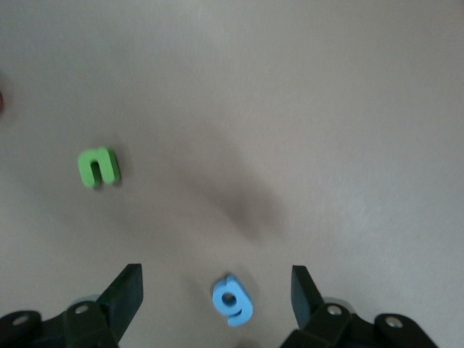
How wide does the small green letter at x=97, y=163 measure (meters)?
0.025 metres
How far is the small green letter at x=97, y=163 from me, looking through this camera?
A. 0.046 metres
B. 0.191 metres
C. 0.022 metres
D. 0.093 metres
B. 0.191 metres
